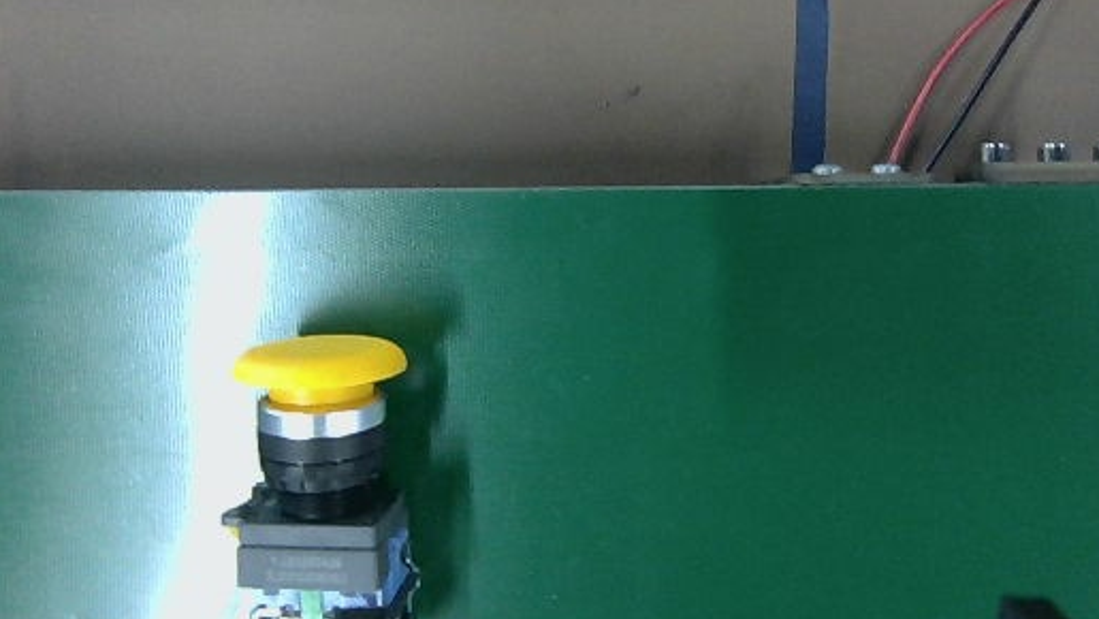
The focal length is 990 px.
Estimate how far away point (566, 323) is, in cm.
25.0
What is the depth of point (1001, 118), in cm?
30.9
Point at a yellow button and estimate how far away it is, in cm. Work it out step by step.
Location: (323, 372)
Edges: (233, 373), (397, 373)
Size in the image = 397 - 233 = 164 px
Actual size: about 3.8 cm
Distance from the camera = focal length * actual size / size in the image = 990 * 3.8 / 164 = 22.9 cm
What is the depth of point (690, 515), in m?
0.25
